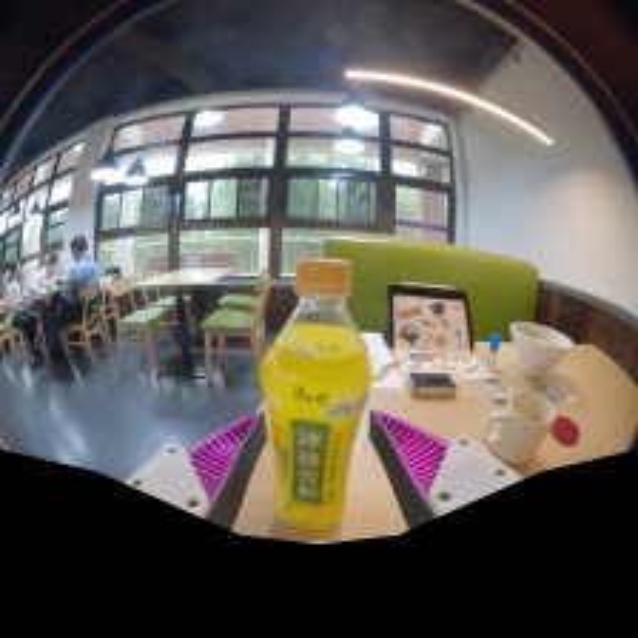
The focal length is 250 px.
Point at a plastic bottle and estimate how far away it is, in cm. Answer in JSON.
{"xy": [314, 374], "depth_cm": 12.2}
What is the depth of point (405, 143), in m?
2.644
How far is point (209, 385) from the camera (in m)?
1.813
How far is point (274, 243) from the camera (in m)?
3.053
